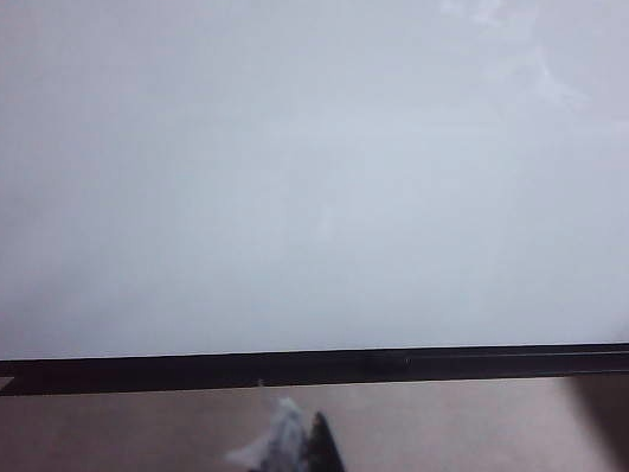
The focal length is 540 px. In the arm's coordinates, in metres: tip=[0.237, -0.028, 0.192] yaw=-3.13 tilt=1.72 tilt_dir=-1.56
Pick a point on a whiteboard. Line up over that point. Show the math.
Whiteboard: at (323, 146)
Going straight down, the gripper lands: below the picture
Gap right in the picture ≈ -0.016 m
Gap up in the picture ≈ 0.309 m
Picture right, in the arm's axes = (cos(yaw), sin(yaw)) = (cos(-3.13), sin(-3.13)) = (-1.000, -0.012)
Picture up, in the arm's axes = (-sin(yaw), cos(yaw)) = (0.012, -1.000)
Move = gap right × picture right + gap up × picture up = -0.016 × (-1.000, -0.012) + 0.309 × (0.012, -1.000) = (0.020, -0.309) m
New position = tip + move = (0.237, -0.028) + (0.020, -0.309) = (0.257, -0.337) m
Distance to move = √(0.020² + (-0.309)²) = 0.310 m
Lined up before the move (within 0.02 m)? 0.310 ≥ 0.02, so no
